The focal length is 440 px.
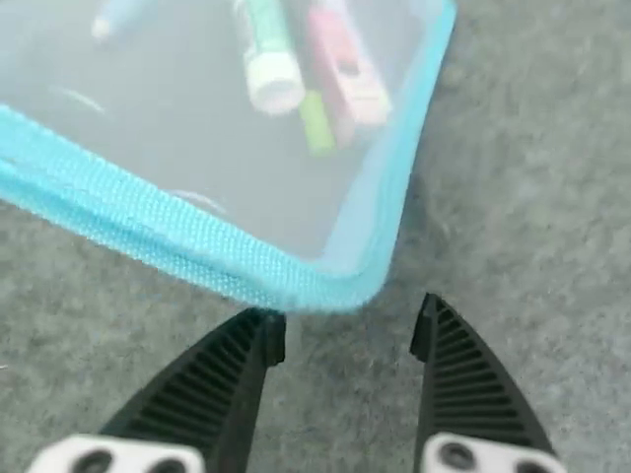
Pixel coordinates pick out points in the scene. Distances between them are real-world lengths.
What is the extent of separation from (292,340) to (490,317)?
4.05 inches

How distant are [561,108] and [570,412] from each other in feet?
0.553

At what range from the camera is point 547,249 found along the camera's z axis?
24.2 cm

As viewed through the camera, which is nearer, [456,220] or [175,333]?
[175,333]

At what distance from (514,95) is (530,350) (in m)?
0.141

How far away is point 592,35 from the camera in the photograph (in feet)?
0.901

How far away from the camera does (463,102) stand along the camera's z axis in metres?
0.243

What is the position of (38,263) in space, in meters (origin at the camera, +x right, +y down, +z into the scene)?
(-0.114, 0.011, 0.178)

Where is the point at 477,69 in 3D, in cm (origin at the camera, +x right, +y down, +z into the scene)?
(8.5, -9.3, 24.9)

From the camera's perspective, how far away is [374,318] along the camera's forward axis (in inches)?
8.28

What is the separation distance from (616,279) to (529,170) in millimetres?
79

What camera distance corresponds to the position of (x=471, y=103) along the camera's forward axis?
0.244 meters

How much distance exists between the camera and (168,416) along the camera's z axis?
84mm

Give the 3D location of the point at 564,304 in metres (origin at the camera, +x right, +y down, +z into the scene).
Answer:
(0.128, 0.036, 0.240)

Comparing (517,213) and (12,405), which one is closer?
(12,405)

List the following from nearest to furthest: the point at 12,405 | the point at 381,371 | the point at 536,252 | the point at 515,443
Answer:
the point at 515,443, the point at 12,405, the point at 381,371, the point at 536,252

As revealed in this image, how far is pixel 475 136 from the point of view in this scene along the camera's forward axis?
0.242 metres

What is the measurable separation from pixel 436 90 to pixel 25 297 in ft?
0.704

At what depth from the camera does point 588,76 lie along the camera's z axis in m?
0.269

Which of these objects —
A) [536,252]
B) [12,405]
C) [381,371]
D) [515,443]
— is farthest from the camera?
[536,252]

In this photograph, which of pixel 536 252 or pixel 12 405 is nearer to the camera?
pixel 12 405

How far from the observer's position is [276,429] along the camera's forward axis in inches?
7.51

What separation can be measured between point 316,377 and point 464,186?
124 millimetres
